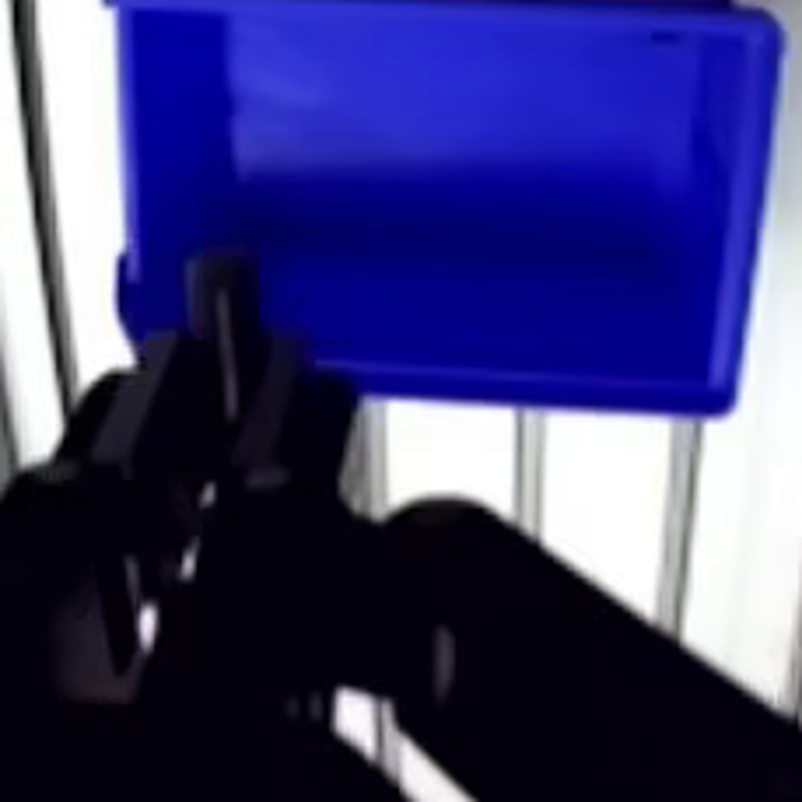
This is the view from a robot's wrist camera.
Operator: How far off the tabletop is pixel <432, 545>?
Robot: Its height is 25.8 centimeters.
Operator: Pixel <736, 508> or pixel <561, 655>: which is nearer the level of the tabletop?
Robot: Pixel <736, 508> is lower.
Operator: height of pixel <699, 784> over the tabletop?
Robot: It's 29.1 centimeters up.
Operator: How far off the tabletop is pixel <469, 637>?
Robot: It's 26.7 centimeters up.
